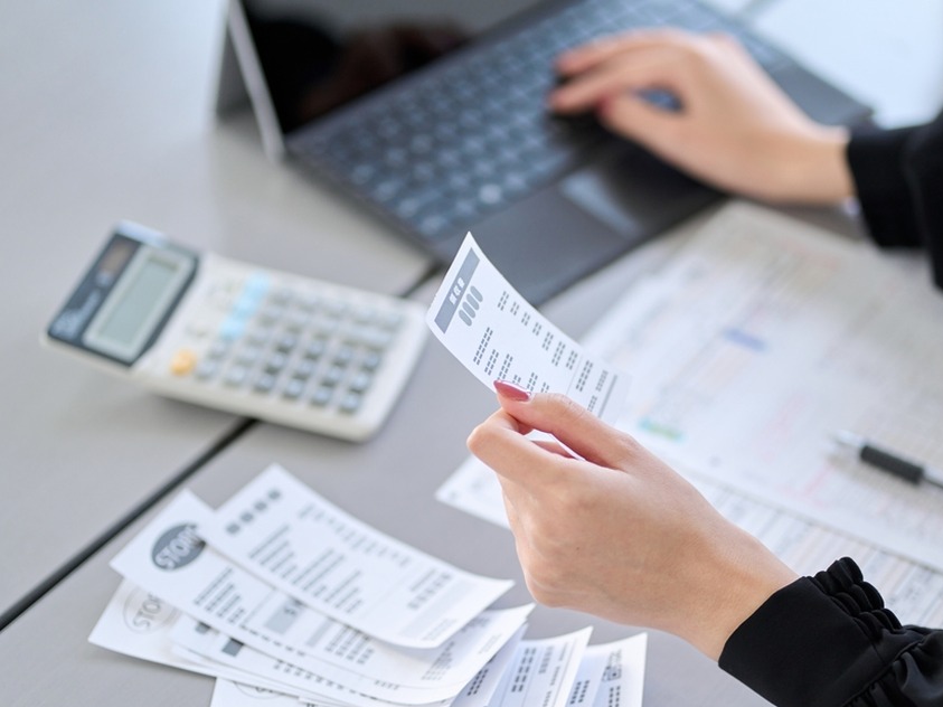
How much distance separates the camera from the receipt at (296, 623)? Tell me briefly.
Depth: 77.0 centimeters.
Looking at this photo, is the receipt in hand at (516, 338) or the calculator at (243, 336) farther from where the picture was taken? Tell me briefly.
Probably the calculator.
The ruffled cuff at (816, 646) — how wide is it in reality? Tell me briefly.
That'd be about 6.3 centimeters.
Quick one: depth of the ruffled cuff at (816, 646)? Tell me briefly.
71.2 centimeters, roughly.
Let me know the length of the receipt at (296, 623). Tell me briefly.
Approximately 15.6 centimeters.
